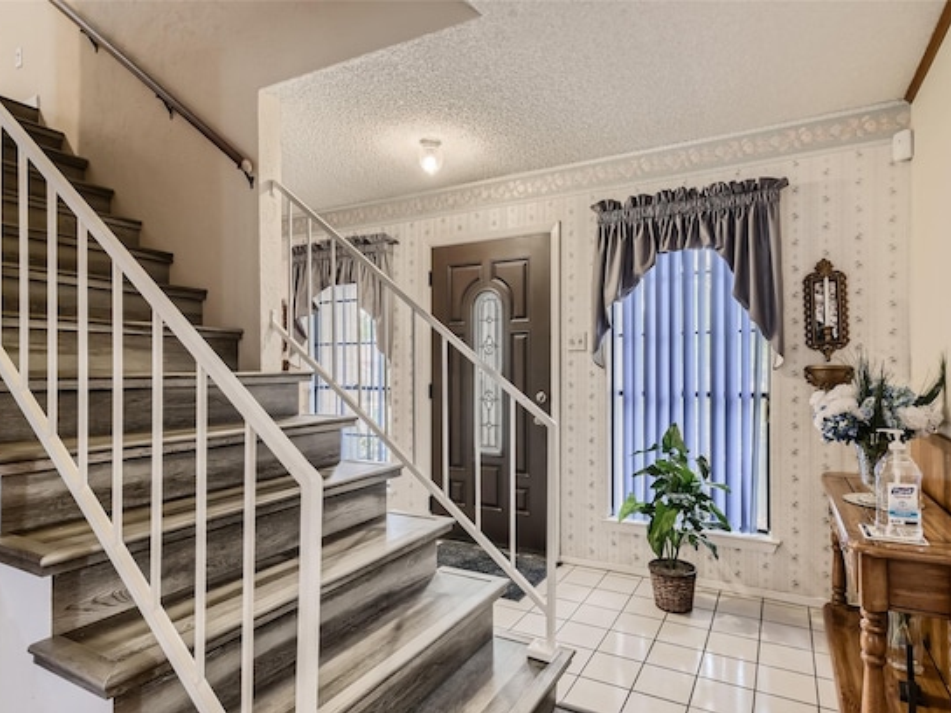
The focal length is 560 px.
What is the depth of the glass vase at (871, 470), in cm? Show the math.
Edges: (856, 444), (874, 489)
Physical span: about 17.8 cm
Span in pixels = sqrt((874 - 856)^2 + (489 - 444)^2) = 48 px
Depth = focal length * physical span / span in pixels = 560 * 17.8 / 48 = 207.7 cm
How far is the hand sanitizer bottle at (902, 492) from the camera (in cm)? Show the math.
Edges: (896, 429), (900, 541)
Physical span: about 33.9 cm
Span in pixels = sqrt((900 - 896)^2 + (541 - 429)^2) = 112 px
Depth = focal length * physical span / span in pixels = 560 * 33.9 / 112 = 169.5 cm
